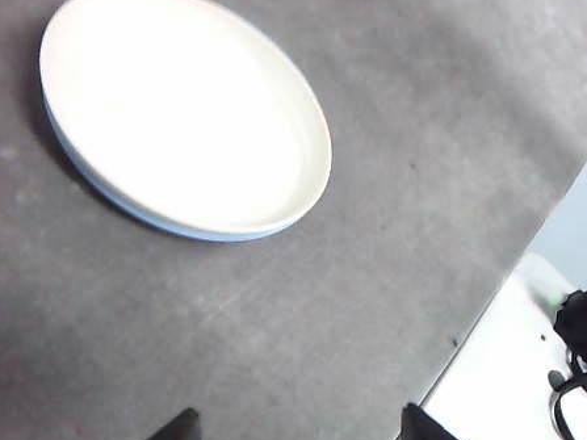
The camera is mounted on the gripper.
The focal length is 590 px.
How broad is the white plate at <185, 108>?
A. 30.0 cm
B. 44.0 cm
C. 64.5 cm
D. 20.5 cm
D

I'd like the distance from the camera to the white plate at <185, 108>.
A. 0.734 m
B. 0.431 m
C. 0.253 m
B

